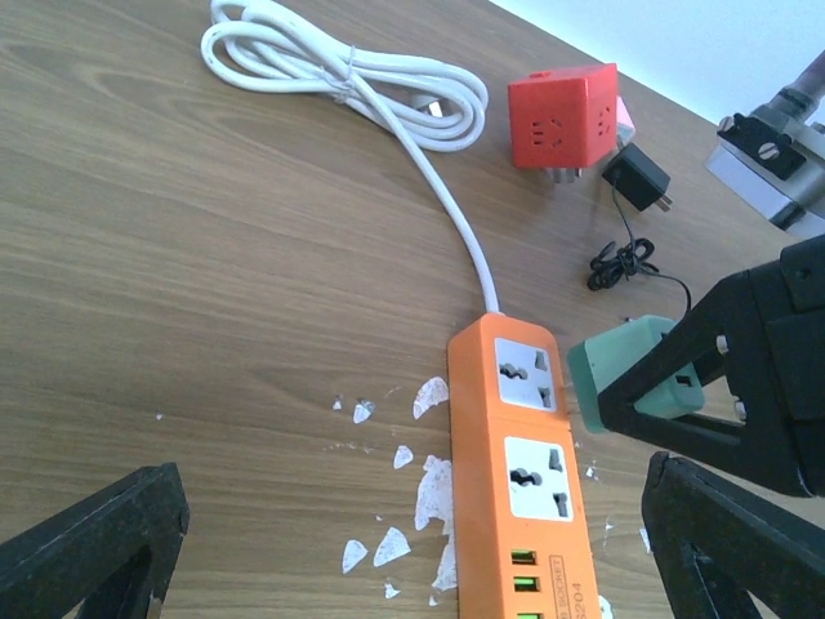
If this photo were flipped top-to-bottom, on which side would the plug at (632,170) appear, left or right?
right
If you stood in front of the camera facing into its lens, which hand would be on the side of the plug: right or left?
left
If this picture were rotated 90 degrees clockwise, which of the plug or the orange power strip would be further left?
the orange power strip
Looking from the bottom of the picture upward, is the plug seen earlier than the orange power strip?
no
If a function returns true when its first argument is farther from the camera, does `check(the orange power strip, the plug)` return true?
no
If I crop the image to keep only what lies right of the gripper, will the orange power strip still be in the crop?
yes
